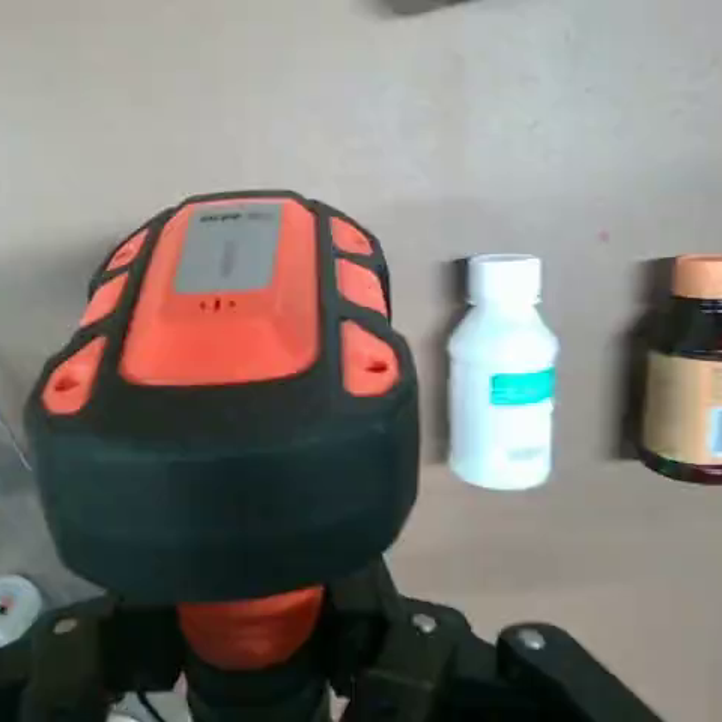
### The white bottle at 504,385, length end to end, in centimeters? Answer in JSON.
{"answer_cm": 10.0}

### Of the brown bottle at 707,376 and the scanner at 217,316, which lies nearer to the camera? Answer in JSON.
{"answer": "scanner"}

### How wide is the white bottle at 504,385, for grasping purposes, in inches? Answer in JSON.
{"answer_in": 1.7}

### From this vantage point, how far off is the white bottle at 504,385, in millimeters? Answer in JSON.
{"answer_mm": 241}

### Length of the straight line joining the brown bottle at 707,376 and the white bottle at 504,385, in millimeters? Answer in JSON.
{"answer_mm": 89}

